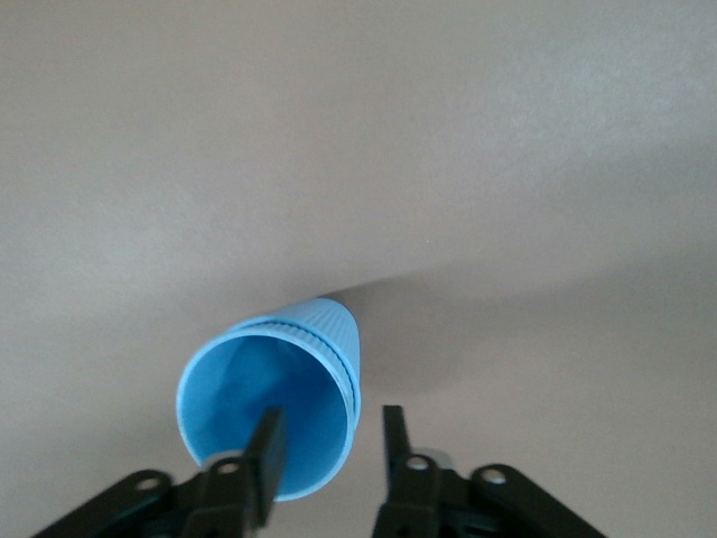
| fingertips → the cup | 130 millimeters |
